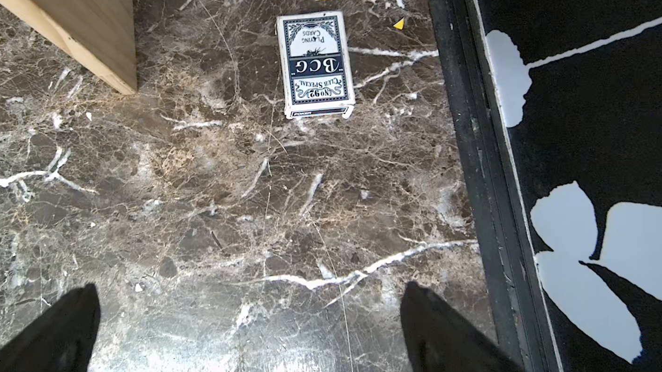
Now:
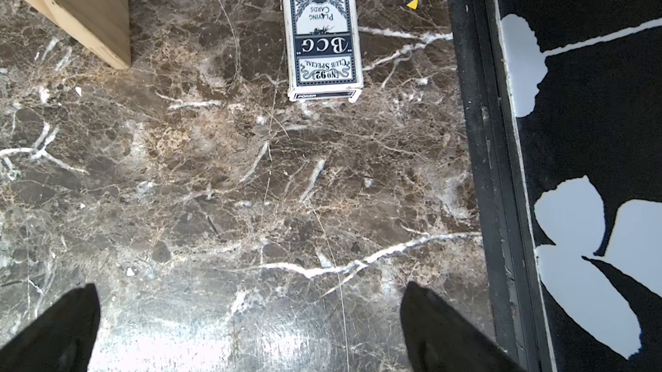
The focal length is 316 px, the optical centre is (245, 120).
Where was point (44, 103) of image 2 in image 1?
[57, 128]
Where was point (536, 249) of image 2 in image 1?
[536, 256]
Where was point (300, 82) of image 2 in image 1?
[295, 100]
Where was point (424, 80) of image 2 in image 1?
[413, 95]
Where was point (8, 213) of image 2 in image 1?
[23, 234]
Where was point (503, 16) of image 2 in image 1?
[487, 32]
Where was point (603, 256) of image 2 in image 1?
[598, 260]
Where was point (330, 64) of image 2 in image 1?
[323, 83]
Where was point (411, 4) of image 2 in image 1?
[397, 25]
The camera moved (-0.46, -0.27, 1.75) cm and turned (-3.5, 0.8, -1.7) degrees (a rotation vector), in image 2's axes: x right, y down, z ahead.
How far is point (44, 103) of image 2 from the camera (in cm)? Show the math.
Same point in image 1: (57, 128)
Lens distortion: small
With the camera's turn undone = (57, 128) rotated by (3.5, -0.8, 1.7) degrees = (51, 103)
Parallax in x = 51 - 44 = 7 px, too small to triangulate
Estimated depth ≈ 28.9 cm
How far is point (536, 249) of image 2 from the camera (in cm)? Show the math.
Same point in image 1: (536, 256)
Lens distortion: small, but non-square pixels can throw off triangulation
Estimated depth ≈ 33.4 cm
